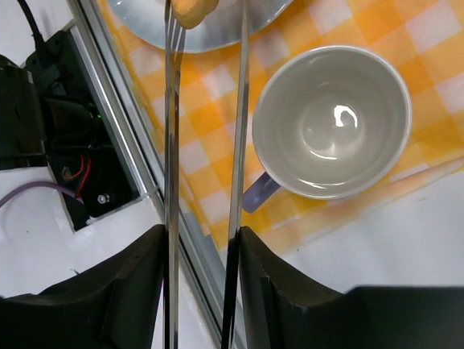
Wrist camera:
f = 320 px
- What is the distance that the fingertips are from the white plate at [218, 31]?
- 177mm
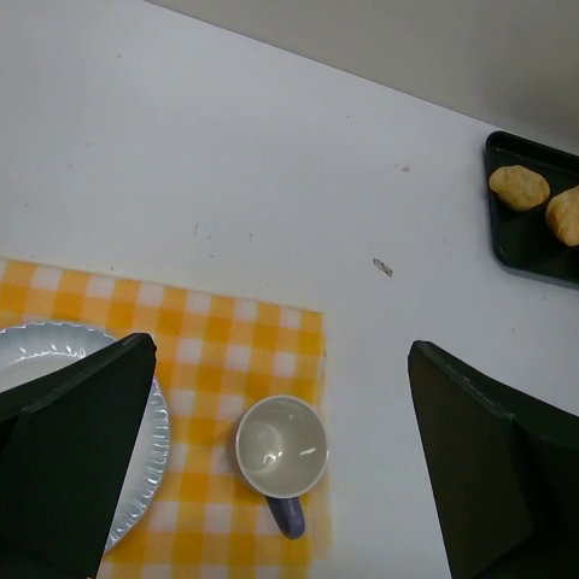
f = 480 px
- What is the distance that the fingertips are from the white plate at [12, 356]?
- 372mm
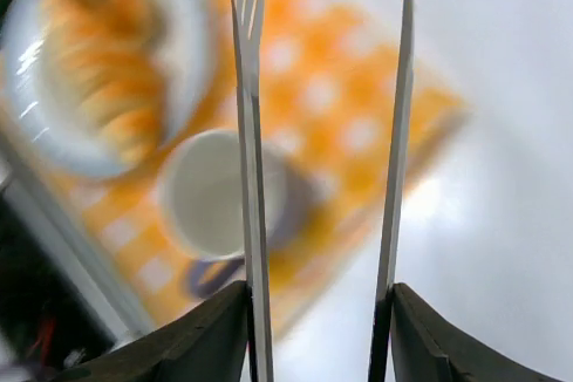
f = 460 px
- What is the distance that the fingertips are from the white plate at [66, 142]?
- 351mm
